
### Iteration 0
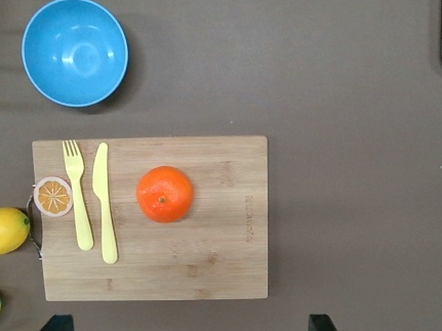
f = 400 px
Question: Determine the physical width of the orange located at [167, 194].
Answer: 7.5 centimeters, roughly.


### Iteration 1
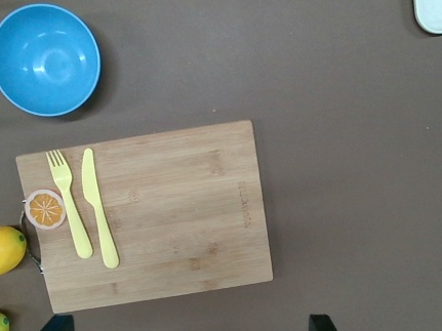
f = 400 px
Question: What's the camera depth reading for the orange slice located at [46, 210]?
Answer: 55.2 centimeters.

